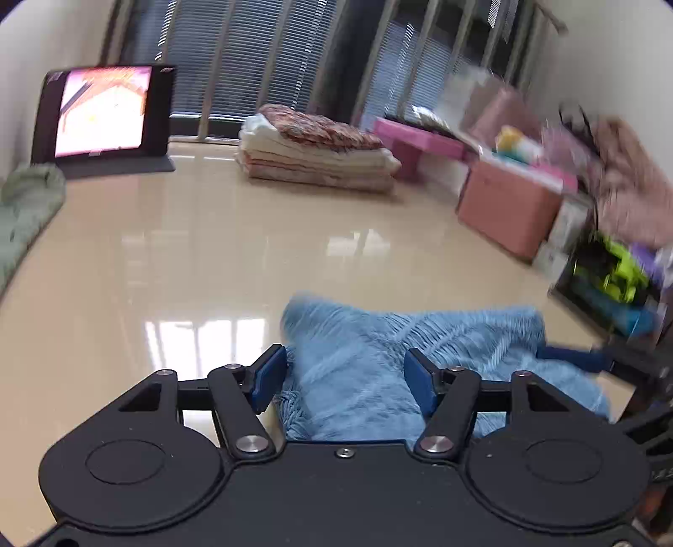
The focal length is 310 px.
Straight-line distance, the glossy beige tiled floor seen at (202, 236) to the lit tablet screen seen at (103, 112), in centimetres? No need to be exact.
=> Around 41 cm
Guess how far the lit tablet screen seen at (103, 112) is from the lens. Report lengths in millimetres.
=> Around 376 mm
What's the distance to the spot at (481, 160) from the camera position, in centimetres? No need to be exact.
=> Around 51 cm
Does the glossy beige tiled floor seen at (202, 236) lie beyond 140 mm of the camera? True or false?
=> True
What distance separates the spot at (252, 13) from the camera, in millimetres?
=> Around 521 mm
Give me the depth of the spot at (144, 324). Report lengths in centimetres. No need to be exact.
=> Around 16 cm
